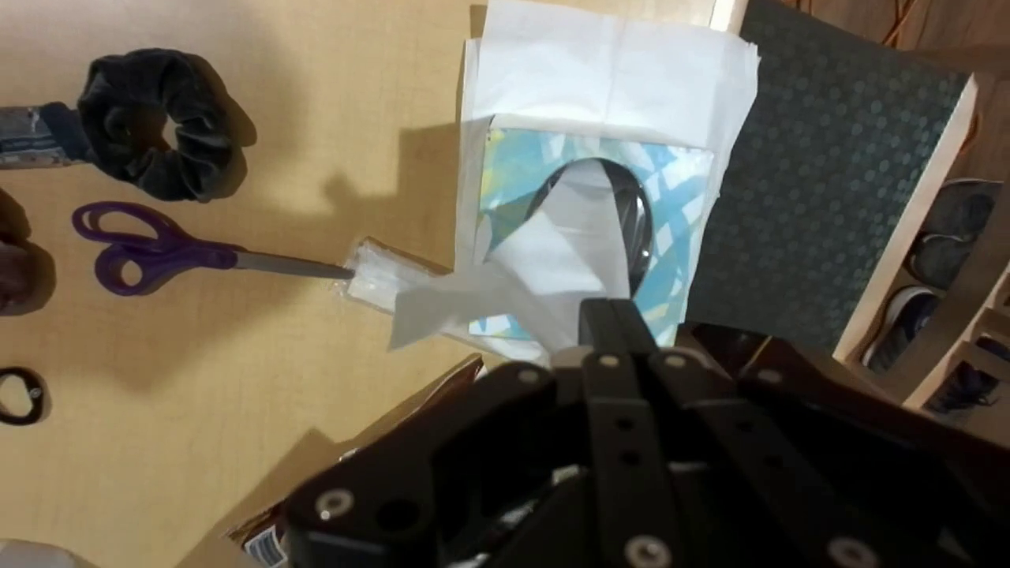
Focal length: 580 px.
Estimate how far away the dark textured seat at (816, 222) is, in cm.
72.0
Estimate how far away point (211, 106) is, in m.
0.38
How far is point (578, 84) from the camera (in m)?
0.39
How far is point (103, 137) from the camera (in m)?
0.38
